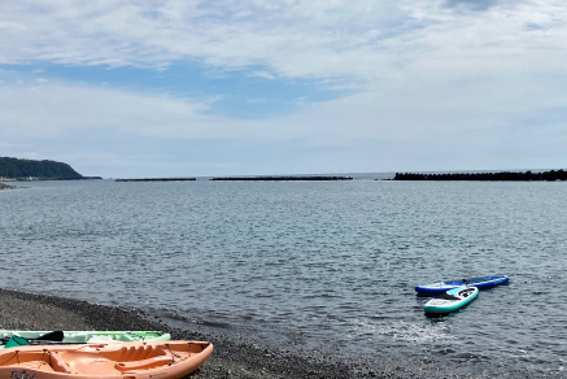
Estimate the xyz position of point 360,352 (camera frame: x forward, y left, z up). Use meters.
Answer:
(14.88, -1.95, -4.15)

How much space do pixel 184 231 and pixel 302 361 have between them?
114 feet

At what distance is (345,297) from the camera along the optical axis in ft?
69.9

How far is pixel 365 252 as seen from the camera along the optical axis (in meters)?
33.0

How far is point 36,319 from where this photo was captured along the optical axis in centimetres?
1734

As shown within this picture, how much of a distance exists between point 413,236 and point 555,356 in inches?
1061

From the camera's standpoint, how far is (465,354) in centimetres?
1444

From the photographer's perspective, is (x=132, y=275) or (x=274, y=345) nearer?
(x=274, y=345)

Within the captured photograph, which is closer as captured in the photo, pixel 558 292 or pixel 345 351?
pixel 345 351

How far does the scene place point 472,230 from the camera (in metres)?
45.1

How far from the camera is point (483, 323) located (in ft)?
57.3

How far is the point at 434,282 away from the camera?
2404 cm

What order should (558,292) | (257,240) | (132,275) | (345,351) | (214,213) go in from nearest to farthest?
(345,351), (558,292), (132,275), (257,240), (214,213)

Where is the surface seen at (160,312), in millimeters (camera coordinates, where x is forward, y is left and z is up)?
(19836, 4013, -4045)

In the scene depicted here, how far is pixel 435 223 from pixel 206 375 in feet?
139

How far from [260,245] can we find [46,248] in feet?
42.0

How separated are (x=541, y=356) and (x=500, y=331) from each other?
2501 mm

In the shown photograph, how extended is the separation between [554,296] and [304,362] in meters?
11.6

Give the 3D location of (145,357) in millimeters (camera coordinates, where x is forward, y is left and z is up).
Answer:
(12263, 2770, -3422)

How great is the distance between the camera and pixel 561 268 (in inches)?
1068

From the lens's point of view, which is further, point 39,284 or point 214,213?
point 214,213

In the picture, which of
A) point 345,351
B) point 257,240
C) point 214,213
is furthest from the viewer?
point 214,213

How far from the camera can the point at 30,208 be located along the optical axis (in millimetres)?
79994
